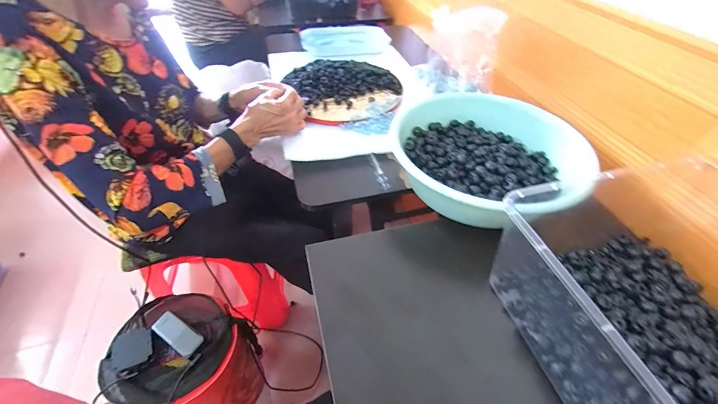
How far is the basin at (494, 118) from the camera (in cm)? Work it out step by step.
Endpoints: (389, 139), (594, 184)
Actual size ≈ 35.4 cm
Size in the image = √((594 − 389)² + (184 − 139)²) = 210 px
Focal length ≈ 320 px
Distance = focal length × actual size / size in the image = 320 × 35.4 / 210 = 53.9 cm
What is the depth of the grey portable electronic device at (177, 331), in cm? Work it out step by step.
Endpoints: (159, 318), (196, 349)
Actual size ≈ 11.1 cm
Size in the image = √((196 − 159)² + (349 − 318)²) = 48 px
Distance = focal length × actual size / size in the image = 320 × 11.1 / 48 = 74.0 cm
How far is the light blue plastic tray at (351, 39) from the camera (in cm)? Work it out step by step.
Endpoints: (300, 44), (391, 38)
Actual size ≈ 27.8 cm
Size in the image = √((391 − 300)² + (44 − 38)²) = 91 px
Distance = focal length × actual size / size in the image = 320 × 27.8 / 91 = 97.8 cm
